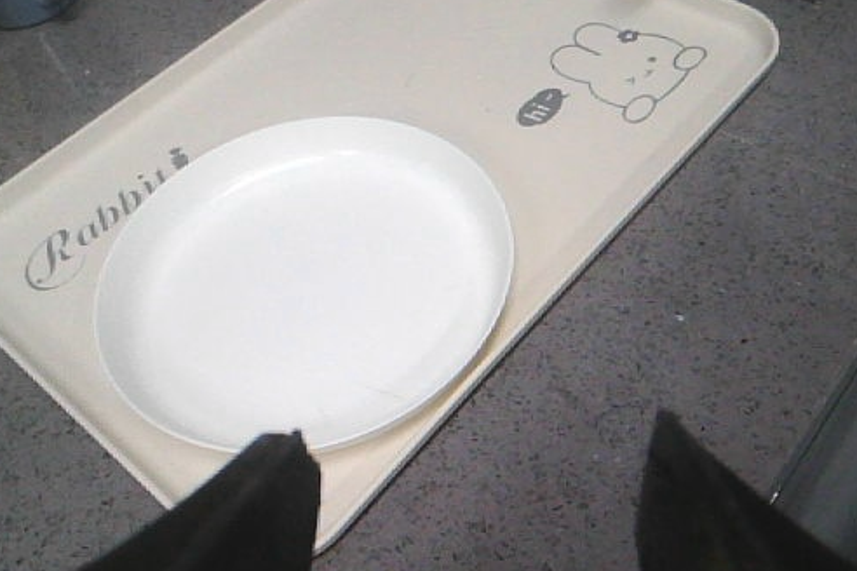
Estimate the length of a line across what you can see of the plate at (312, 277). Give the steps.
Actual size ~ 18.1 cm
Opposite edges: (100, 283), (509, 283)
Apparent size = 509 - 100 = 409 px
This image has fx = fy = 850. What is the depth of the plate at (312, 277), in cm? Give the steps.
Distance from the camera = focal length * actual size / apparent size = 850 * 18.1 / 409 = 37.6 cm
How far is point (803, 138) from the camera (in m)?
0.417
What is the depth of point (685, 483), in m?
0.104
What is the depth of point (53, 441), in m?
0.359
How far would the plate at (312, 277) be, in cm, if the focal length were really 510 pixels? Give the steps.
Distance from the camera = focal length * actual size / apparent size = 510 * 18.1 / 409 = 22.6 cm
